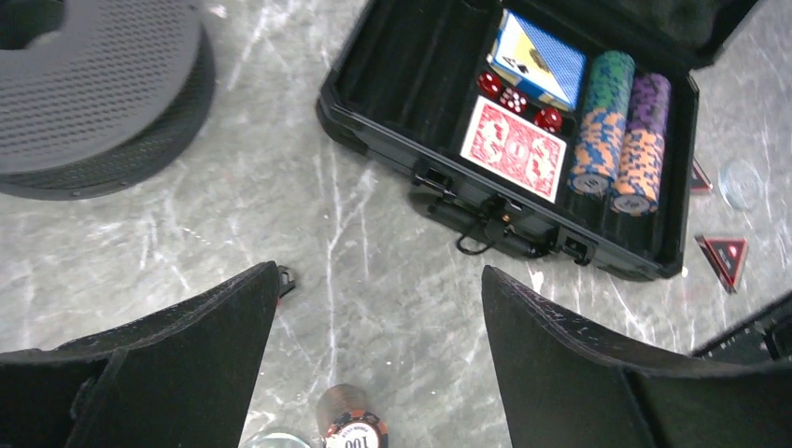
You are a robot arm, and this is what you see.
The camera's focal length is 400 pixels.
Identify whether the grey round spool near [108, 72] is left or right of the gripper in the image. left
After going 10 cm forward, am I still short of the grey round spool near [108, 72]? Yes
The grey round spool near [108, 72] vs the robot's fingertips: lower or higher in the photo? Higher
